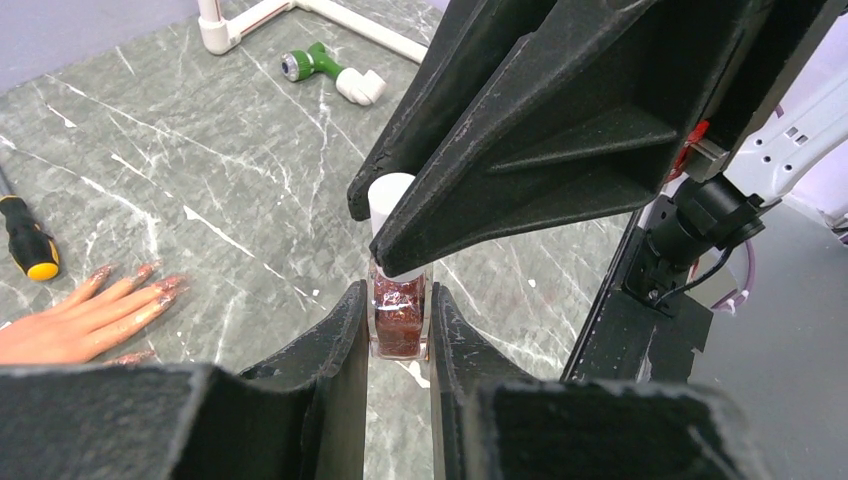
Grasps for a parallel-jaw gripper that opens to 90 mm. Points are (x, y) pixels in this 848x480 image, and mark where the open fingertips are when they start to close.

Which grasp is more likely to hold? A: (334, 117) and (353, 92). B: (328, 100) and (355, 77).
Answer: B

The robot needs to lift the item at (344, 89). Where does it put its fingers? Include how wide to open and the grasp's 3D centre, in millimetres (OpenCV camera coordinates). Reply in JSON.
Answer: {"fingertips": [[333, 79], [386, 101]], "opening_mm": 82, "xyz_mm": [-88, -213, 602]}

